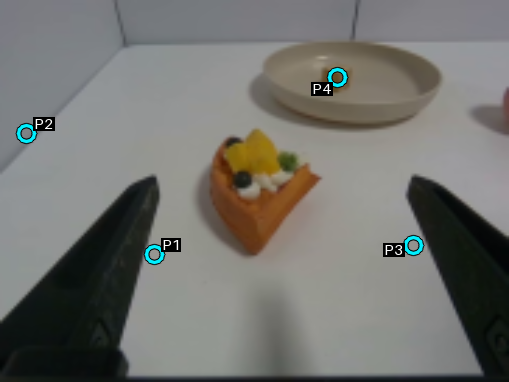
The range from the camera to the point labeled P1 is 23.6 cm.
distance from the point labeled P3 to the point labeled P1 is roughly 18.0 cm
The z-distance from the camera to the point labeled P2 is 35.2 cm.
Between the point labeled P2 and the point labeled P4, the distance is 35.5 cm.
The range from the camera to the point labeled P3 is 23.9 cm.
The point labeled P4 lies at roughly 41.9 cm from the camera.
